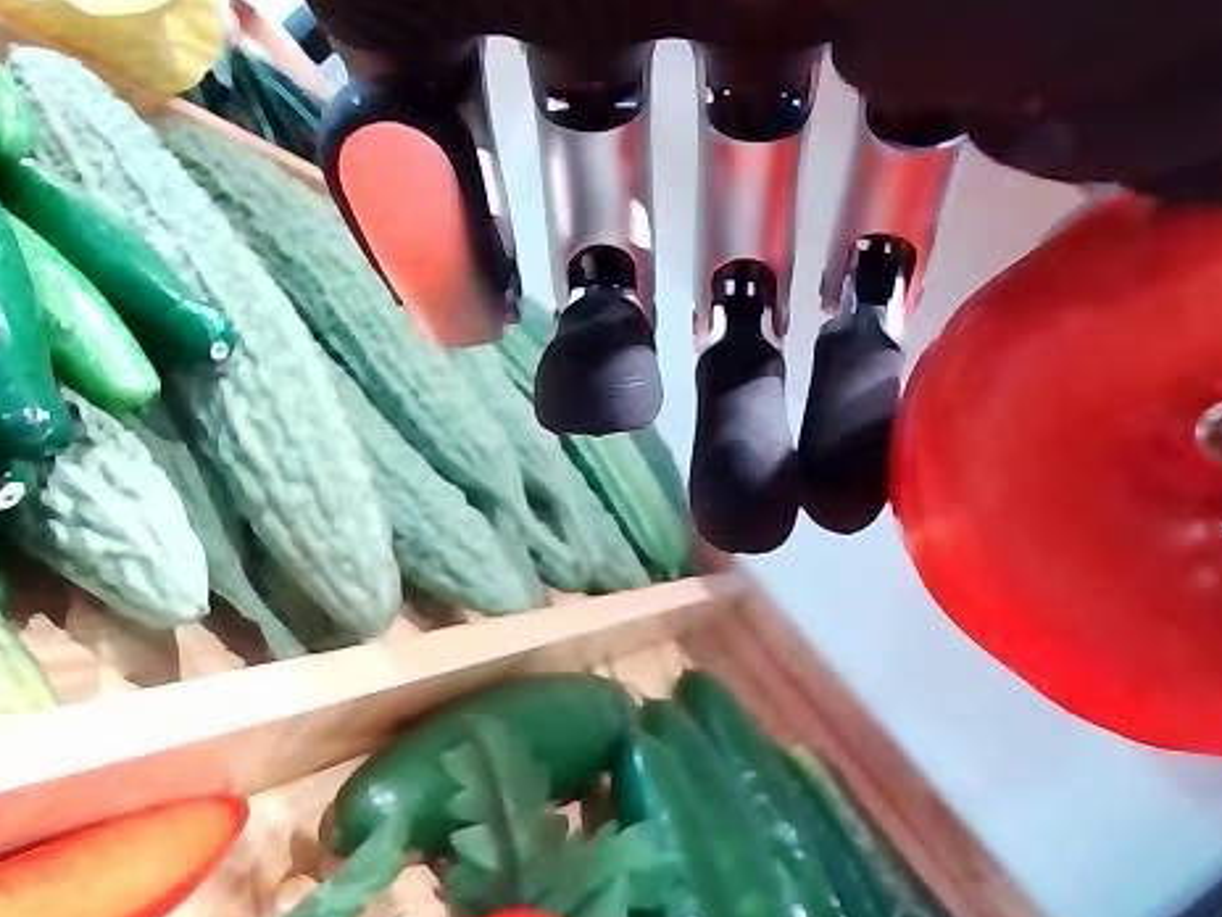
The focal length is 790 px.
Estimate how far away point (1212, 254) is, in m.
0.066
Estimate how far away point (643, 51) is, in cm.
9.5
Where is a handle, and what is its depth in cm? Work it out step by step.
Pixel: (743, 475)
Endpoints: (699, 408), (786, 408)
Apparent size = 786 - 699 = 87 px
True size ≈ 1.4 cm
Distance = focal length · true size / apparent size = 790 · 1.4 / 87 = 12.7 cm
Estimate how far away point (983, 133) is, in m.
0.070
